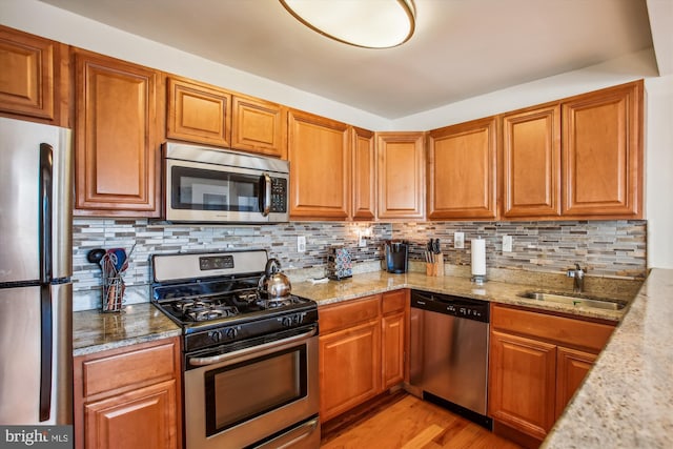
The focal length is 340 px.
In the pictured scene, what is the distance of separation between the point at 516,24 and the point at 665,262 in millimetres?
1661

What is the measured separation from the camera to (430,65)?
7.58 ft

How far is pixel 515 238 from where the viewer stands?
8.79 ft

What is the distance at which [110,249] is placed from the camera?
1.85 m

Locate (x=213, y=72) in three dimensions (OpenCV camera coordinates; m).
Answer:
(-0.83, -1.03, 2.30)

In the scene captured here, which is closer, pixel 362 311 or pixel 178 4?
pixel 178 4

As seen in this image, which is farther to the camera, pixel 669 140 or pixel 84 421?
pixel 669 140

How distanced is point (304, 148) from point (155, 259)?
3.94 feet

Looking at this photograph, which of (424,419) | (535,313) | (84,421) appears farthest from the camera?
(424,419)

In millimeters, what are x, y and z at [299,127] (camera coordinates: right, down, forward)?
(-264, -683, 2404)

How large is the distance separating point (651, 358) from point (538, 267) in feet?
6.20

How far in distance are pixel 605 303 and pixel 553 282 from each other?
356 millimetres

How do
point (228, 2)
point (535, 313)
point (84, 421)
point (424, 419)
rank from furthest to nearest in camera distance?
point (424, 419) > point (535, 313) > point (228, 2) > point (84, 421)

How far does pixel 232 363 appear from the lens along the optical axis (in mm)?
1665

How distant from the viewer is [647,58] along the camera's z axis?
209cm

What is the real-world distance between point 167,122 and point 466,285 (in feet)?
7.41

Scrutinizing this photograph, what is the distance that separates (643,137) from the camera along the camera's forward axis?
1.92m

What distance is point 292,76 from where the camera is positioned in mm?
2494

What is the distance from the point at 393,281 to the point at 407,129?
1.57 metres

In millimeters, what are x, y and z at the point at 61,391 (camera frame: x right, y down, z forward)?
(-1001, 609, 1239)

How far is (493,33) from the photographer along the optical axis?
1906mm

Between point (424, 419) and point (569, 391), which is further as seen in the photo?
point (424, 419)

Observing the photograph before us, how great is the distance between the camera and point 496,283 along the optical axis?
2668mm
